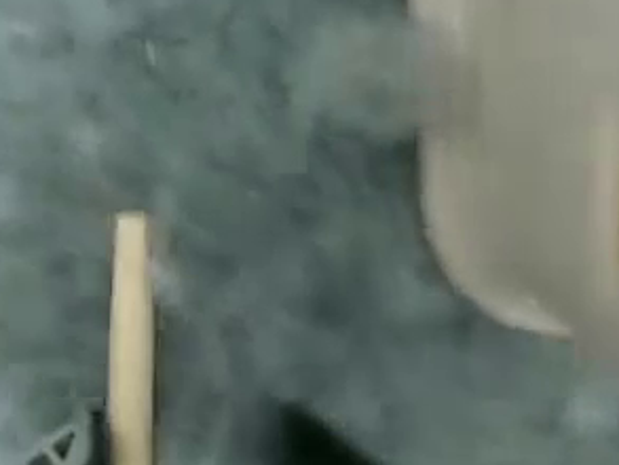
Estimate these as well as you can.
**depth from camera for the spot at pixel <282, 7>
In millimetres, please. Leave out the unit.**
114

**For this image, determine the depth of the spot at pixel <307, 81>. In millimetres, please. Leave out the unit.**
115

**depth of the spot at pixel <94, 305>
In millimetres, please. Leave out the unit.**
118

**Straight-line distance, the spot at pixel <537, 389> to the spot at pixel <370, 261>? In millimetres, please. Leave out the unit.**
26

